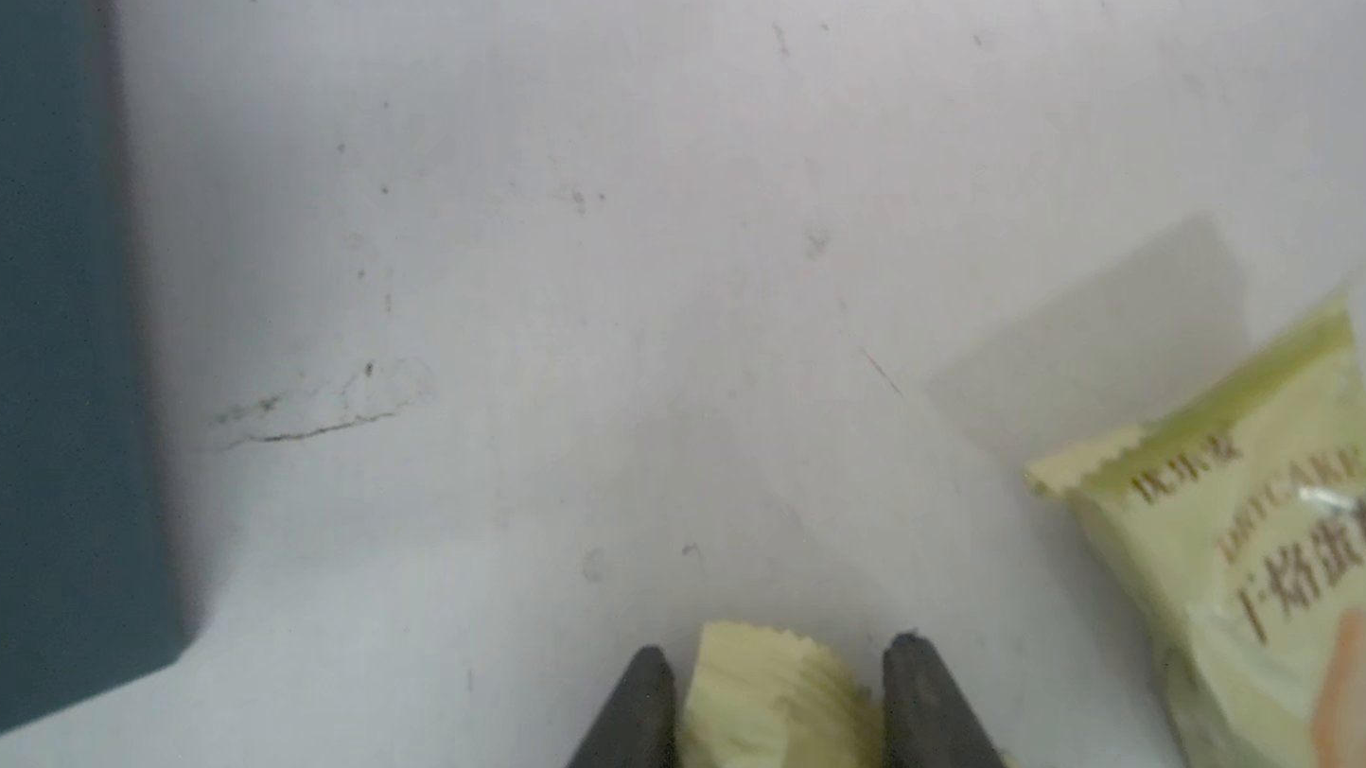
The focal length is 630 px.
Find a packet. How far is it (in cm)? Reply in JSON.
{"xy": [782, 720], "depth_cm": 7.1}
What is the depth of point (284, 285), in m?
0.11
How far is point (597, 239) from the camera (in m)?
0.11
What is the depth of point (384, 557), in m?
0.10
